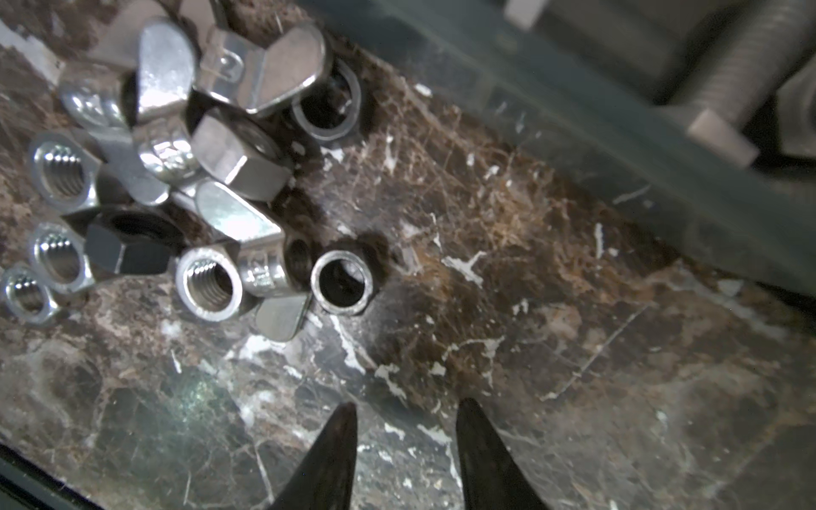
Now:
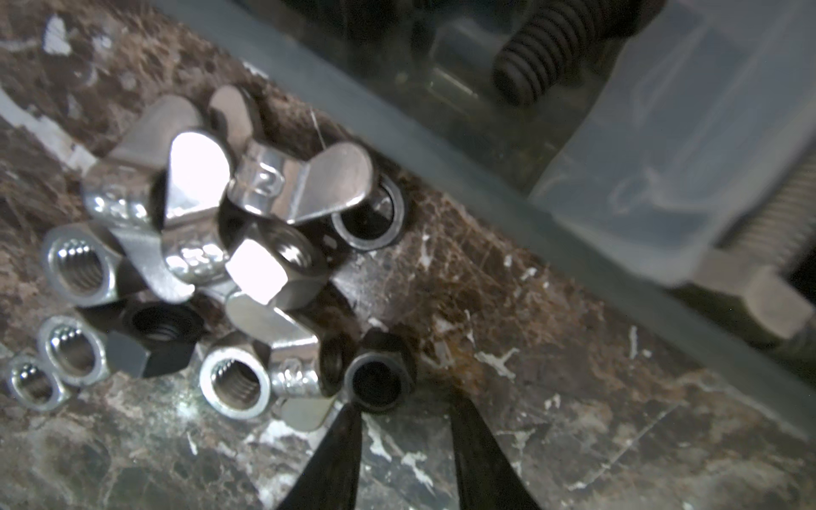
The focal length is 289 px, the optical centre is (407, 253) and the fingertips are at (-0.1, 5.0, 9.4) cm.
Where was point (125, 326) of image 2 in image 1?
[102, 222]
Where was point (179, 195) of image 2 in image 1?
[148, 86]
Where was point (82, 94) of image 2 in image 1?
[64, 11]
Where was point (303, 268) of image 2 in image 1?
[264, 154]
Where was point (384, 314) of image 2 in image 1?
[353, 221]
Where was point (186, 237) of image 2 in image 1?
[156, 128]
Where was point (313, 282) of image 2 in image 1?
[276, 171]
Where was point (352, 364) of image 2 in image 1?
[318, 263]
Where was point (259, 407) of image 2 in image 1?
[231, 307]
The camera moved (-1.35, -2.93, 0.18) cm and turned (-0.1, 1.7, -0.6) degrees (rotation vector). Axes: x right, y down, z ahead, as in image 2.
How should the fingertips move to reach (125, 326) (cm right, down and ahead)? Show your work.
In image 1: (102, 222)
Lens distortion: small
With the camera's turn undone = (102, 222) rotated by (0.1, -1.7, 0.6) degrees = (84, 217)
Parallax in y = 217 - 326 = -109 px
Pixels from centre = 217 - 253 = -36 px
Depth = (focal length * move down - pixels from centre * move ahead) / parallax = (289 * (-2.93) - (-36) * 0.18) / (-109) = (-846.77 - (-6.48)) / (-109) = -840.29 / (-109) = 7.7 cm
Right of the camera: about -7.6 cm
Down from the camera: about 1.8 cm
From the fingertips = (right, down, depth) - fingertips = (-7.6, 1.8, 7.7) - (-0.1, 5.0, 9.4) = (-7.5, -3.2, -1.7) cm
If I closed now, would that point be between the fingertips? no
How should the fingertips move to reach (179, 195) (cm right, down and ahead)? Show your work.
In image 1: (148, 86)
Lens distortion: small
With the camera's turn undone = (148, 86) rotated by (0.1, -1.7, 0.6) degrees = (134, 78)
Parallax in y = 78 - 195 = -117 px
Pixels from centre = 78 - 253 = -175 px
Depth = (focal length * move down - pixels from centre * move ahead) / parallax = (289 * (-2.93) - (-175) * 0.18) / (-117) = (-846.77 - (-31.5)) / (-117) = -815.27 / (-117) = 7.0 cm
Right of the camera = (x - centre x) * depth / focal length = (179 - 407) * 7.0 / 289 = -5.5 cm
Down from the camera = (y - centre y) * depth / focal length = (195 - 253) * 7.0 / 289 = -1.4 cm
From the fingertips = (right, down, depth) - fingertips = (-5.5, -1.4, 7.0) - (-0.1, 5.0, 9.4) = (-5.4, -6.4, -2.4) cm
If I closed now, would that point be between the fingertips? no
